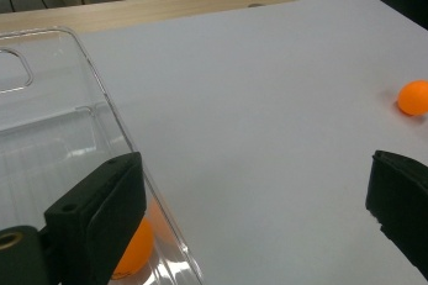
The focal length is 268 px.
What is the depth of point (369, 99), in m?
0.325
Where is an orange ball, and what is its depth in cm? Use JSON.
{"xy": [418, 98], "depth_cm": 29.7}
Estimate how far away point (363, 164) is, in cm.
26.0
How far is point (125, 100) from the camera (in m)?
0.254
